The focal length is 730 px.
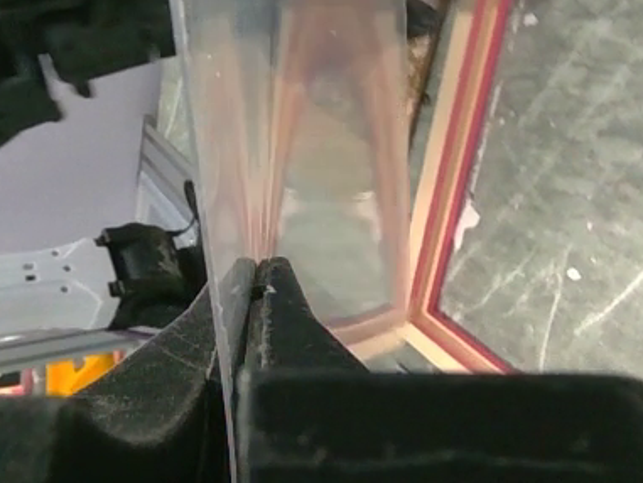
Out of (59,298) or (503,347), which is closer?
(503,347)

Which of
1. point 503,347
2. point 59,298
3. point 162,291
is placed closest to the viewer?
point 503,347

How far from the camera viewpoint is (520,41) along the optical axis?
0.414 metres

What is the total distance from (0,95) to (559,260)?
0.311 m

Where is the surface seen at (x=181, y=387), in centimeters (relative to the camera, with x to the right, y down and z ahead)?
(-1.5, 1.6, 8.0)

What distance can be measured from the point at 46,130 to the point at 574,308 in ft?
2.141

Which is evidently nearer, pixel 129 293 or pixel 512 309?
pixel 512 309

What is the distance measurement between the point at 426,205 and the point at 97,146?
536mm

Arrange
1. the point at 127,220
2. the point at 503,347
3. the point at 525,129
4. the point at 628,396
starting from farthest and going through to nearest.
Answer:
the point at 127,220 → the point at 503,347 → the point at 525,129 → the point at 628,396

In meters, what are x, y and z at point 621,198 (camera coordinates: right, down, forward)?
(0.151, -0.022, 0.376)

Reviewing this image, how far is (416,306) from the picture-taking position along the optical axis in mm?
503

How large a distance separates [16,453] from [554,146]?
403mm

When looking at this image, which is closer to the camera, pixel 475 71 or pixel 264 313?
pixel 264 313

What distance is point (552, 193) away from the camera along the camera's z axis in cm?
41.1

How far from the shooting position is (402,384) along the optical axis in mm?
35

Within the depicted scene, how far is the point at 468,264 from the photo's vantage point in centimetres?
47.1

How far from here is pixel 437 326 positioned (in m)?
0.493

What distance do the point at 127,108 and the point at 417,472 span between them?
0.903 m

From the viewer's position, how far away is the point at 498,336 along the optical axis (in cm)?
45.7

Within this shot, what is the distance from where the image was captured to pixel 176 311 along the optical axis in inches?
24.77

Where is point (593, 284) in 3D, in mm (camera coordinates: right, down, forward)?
(143, 22, 397)

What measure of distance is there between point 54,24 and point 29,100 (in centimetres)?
4.2

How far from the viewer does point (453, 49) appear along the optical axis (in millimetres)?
452
